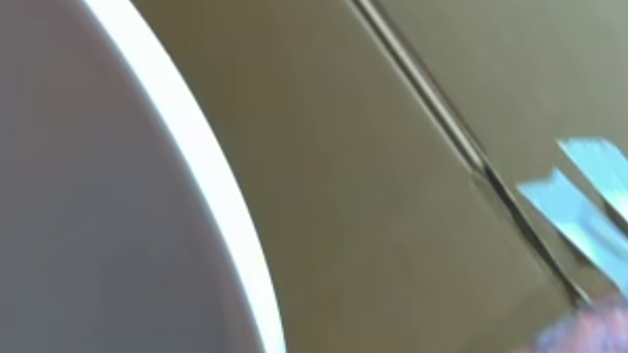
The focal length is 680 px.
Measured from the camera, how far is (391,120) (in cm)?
78.8

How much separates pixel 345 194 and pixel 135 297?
2.300 feet

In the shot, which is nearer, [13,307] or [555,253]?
[13,307]

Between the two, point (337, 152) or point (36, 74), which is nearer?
point (36, 74)

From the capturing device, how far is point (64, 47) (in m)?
0.092

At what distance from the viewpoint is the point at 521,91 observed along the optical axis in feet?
2.600

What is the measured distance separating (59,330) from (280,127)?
676mm

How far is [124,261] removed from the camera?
10.2 centimetres

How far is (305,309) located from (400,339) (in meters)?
0.123

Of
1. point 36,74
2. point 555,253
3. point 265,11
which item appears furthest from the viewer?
point 555,253

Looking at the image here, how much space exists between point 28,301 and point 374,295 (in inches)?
29.14

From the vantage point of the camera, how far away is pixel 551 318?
2.802ft

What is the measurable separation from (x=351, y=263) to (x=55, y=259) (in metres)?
0.724

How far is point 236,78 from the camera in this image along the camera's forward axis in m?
0.767

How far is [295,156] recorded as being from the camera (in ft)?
2.589

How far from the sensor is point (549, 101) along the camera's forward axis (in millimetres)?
797

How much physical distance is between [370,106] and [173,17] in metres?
0.243

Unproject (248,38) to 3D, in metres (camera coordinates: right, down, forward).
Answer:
(-0.074, -0.154, 0.759)

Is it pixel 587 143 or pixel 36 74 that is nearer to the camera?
pixel 36 74

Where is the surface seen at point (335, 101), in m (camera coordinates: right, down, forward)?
(0.023, -0.085, 0.780)

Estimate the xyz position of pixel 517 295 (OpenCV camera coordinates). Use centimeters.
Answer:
(24.7, 14.5, 84.4)

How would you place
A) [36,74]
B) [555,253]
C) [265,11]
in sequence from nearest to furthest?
[36,74] < [265,11] < [555,253]

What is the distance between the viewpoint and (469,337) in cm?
85.1
